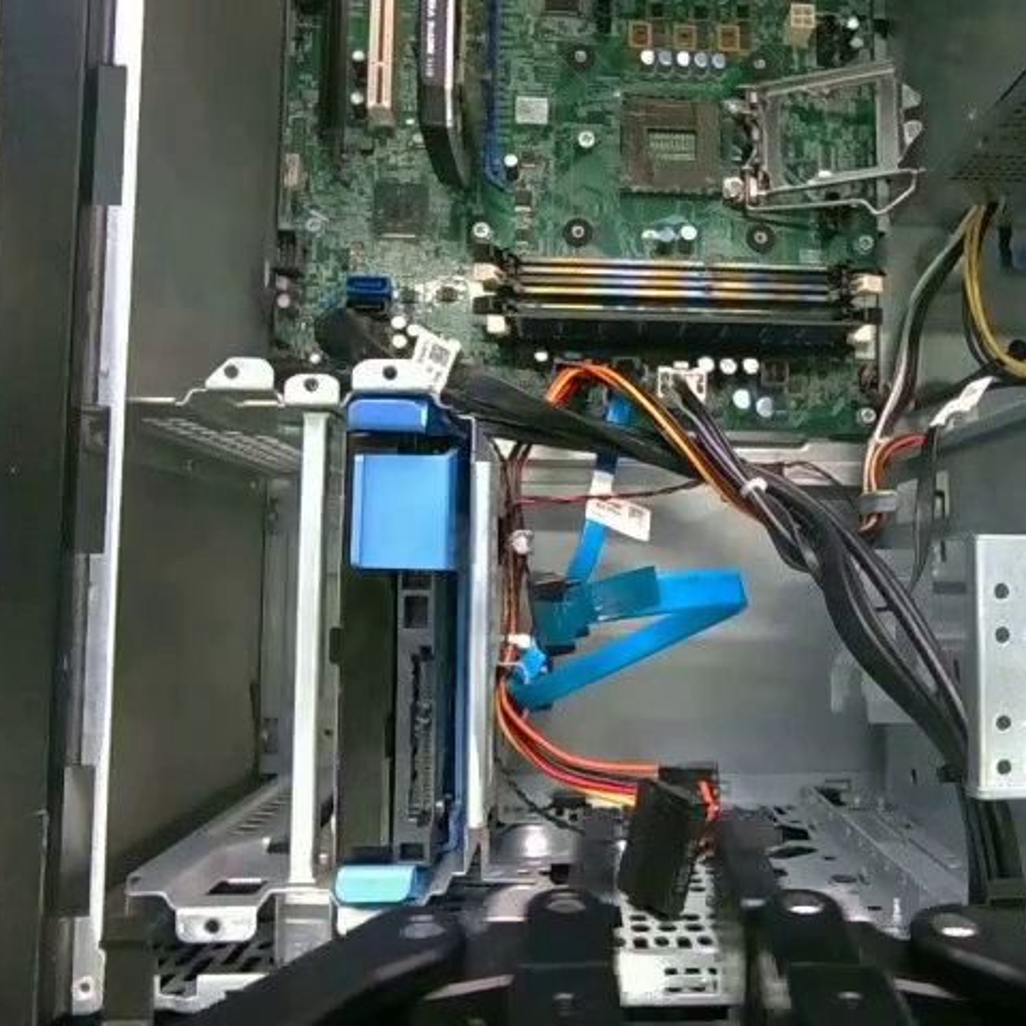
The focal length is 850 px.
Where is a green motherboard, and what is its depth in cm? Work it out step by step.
Position in the image: (603, 140)
Edge pixels: (281, 212), (875, 218)
Apparent span = √((875 - 281)² + (218 - 212)²) = 594 px
True span ≈ 24.2 cm
Distance = focal length · true span / apparent span = 850 · 24.2 / 594 = 34.6 cm
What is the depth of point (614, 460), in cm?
29.9
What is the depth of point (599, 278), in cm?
33.8
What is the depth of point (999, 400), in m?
0.356
